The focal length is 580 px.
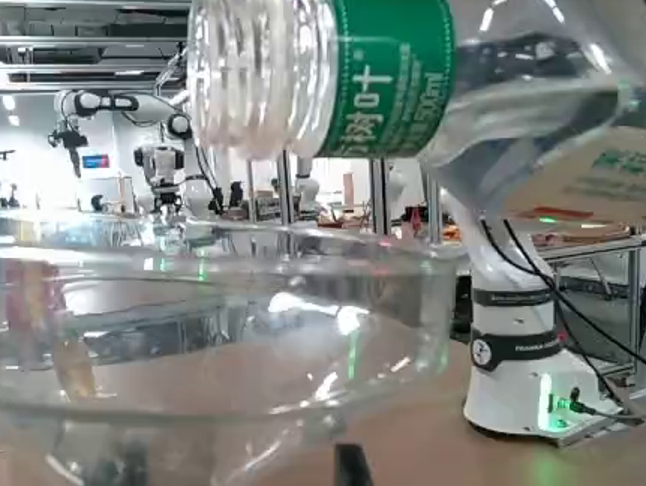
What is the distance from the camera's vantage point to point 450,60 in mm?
214

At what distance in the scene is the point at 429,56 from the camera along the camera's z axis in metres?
0.211

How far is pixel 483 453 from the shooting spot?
792 millimetres

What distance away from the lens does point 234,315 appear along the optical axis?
98 millimetres

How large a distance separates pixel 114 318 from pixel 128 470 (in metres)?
0.032

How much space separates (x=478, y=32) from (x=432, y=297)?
0.132 m

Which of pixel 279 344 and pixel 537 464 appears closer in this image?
pixel 279 344

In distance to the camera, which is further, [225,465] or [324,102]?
[324,102]

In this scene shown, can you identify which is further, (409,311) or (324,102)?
(324,102)

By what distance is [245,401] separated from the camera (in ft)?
0.332

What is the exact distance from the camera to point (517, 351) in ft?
2.731

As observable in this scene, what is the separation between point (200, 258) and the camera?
95 millimetres

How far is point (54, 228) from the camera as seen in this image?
0.165 metres

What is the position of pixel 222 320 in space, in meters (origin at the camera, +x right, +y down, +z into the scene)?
(-0.017, 0.013, 0.097)

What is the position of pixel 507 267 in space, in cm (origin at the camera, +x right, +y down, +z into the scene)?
(25.3, 3.5, 82.7)

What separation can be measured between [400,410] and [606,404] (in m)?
0.300

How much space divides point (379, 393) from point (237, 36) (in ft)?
0.452
